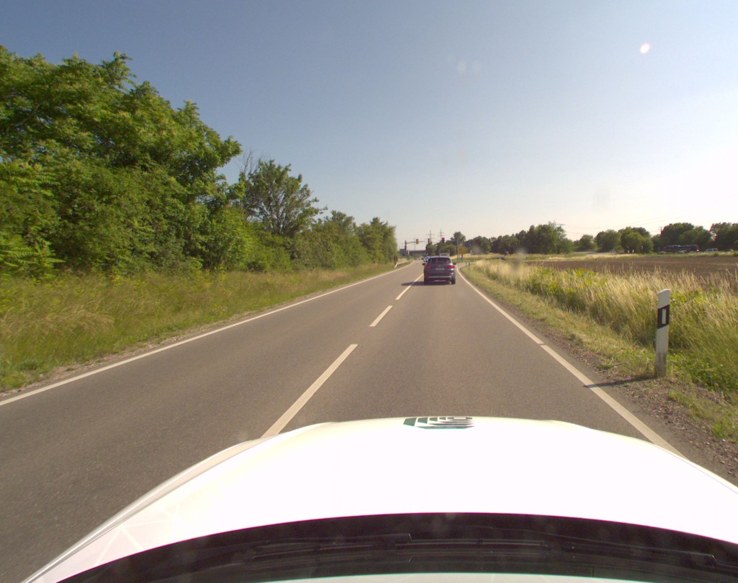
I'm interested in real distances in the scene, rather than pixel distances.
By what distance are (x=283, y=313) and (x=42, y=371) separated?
5957mm

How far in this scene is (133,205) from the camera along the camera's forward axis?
14405 mm

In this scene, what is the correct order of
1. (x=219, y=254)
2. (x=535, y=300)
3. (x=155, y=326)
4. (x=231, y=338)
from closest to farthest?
(x=231, y=338)
(x=155, y=326)
(x=535, y=300)
(x=219, y=254)

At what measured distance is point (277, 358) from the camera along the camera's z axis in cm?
689

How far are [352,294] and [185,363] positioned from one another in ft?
38.0

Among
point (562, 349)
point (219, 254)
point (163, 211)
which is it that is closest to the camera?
point (562, 349)

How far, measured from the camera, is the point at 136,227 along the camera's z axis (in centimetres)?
1390

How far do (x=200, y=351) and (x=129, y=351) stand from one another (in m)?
1.40

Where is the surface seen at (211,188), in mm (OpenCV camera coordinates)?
(-6132, -4108, 17748)

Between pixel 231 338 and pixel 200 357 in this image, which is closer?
pixel 200 357

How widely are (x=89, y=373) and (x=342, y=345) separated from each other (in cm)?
351

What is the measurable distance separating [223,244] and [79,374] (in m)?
12.9

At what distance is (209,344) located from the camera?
8.29 metres

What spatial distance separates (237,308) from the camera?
45.0 ft

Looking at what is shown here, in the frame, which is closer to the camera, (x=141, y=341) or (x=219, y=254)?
(x=141, y=341)

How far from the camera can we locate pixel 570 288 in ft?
39.9

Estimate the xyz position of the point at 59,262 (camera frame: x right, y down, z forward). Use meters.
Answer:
(-7.72, -0.80, 12.07)

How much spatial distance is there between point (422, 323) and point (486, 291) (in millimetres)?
9078

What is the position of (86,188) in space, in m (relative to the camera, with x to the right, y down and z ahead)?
(-8.39, -3.14, 14.02)

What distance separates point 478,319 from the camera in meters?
10.2

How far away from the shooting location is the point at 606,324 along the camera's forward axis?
885cm

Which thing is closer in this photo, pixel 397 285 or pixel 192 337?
pixel 192 337

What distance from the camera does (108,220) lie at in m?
12.8
